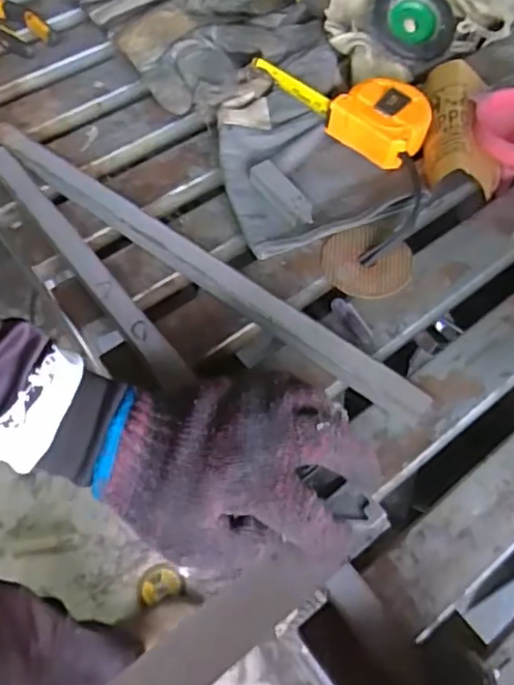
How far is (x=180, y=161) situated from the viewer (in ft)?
1.882

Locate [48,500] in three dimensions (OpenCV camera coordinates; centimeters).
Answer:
(-40.3, 30.3, 127.7)

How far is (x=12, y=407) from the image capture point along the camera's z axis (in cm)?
33.7

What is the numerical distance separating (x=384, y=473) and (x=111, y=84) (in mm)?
464

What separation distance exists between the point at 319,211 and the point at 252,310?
11.8 centimetres

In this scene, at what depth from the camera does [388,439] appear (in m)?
0.430

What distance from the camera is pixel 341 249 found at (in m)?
0.515

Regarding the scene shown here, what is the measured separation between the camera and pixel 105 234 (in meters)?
0.537

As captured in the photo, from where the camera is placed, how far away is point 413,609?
0.382m

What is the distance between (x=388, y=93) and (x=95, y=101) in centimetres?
28.5

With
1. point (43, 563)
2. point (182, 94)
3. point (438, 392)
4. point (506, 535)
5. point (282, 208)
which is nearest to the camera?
point (506, 535)

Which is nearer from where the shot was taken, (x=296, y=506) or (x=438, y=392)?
(x=296, y=506)

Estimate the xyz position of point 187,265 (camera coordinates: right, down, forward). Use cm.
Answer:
(-5.5, -6.0, 49.8)

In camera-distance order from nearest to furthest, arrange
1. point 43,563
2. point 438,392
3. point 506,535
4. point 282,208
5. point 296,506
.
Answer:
1. point 296,506
2. point 506,535
3. point 438,392
4. point 282,208
5. point 43,563

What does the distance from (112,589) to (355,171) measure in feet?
3.097

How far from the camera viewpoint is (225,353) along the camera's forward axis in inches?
19.39

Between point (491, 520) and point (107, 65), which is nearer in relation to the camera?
point (491, 520)

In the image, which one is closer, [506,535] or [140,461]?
[140,461]

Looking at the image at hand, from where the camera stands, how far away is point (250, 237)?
1.700 feet

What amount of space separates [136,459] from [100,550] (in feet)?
3.144

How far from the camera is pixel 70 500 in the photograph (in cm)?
126.7

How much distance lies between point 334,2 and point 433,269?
1.103 feet

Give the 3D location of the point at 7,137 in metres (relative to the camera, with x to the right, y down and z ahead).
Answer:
(-0.223, -0.184, 0.568)
